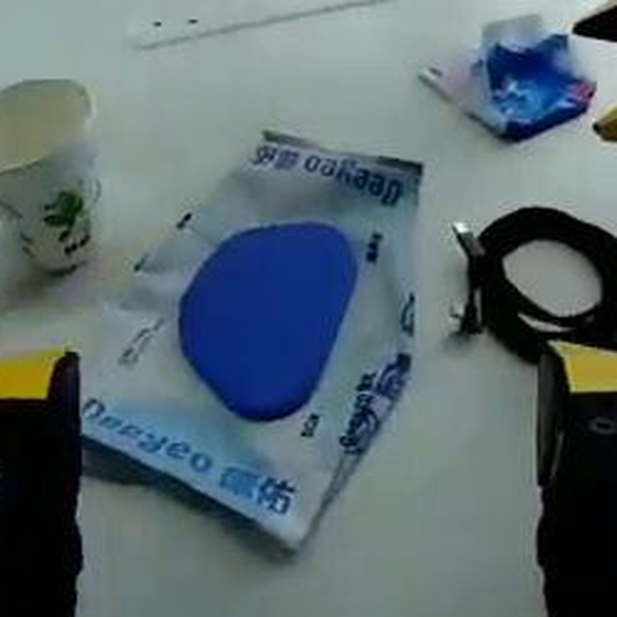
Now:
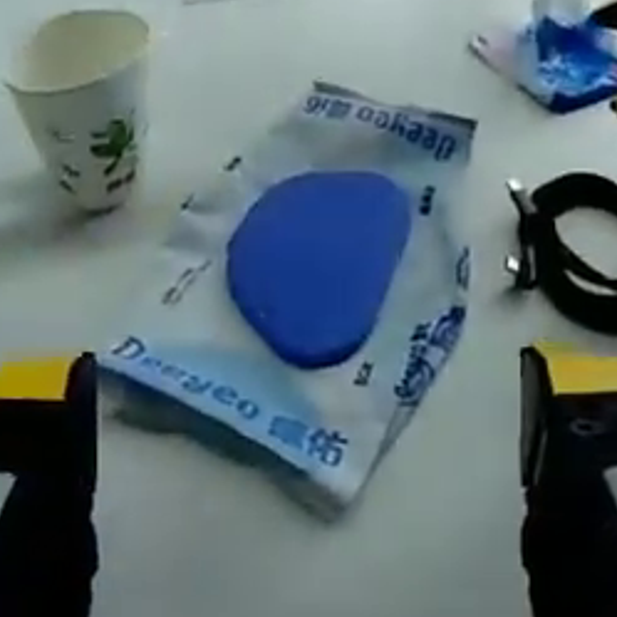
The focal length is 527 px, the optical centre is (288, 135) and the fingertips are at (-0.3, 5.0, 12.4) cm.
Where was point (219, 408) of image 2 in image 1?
[173, 464]
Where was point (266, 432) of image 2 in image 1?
[217, 484]
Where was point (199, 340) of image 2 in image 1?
[154, 398]
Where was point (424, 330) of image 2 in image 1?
[370, 380]
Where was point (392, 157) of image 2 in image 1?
[339, 205]
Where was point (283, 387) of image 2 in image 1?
[234, 440]
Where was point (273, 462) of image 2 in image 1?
[224, 511]
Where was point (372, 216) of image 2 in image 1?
[319, 267]
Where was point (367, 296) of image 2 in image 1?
[315, 347]
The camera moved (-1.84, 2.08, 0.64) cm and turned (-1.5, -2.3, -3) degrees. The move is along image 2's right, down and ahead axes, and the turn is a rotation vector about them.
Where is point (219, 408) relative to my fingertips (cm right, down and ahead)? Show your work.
Match in image 1: (173, 464)
Lens distortion: too large to triangulate
Depth by eye ≈ 15.6 cm
Right of the camera ≈ -2.3 cm
Down from the camera ≈ 9.0 cm
From the fingertips = (right, down, depth) - fingertips = (-2.3, 9.0, 15.6) - (-0.3, 5.0, 12.4) = (-2.0, 4.0, 3.2) cm
Between the fingers? no
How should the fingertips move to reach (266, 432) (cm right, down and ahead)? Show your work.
Match in image 1: (217, 484)
Lens distortion: too large to triangulate
Depth by eye ≈ 15.4 cm
Right of the camera ≈ -0.7 cm
Down from the camera ≈ 9.8 cm
From the fingertips = (right, down, depth) - fingertips = (-0.7, 9.8, 15.4) - (-0.3, 5.0, 12.4) = (-0.4, 4.8, 3.0) cm
Between the fingers? no
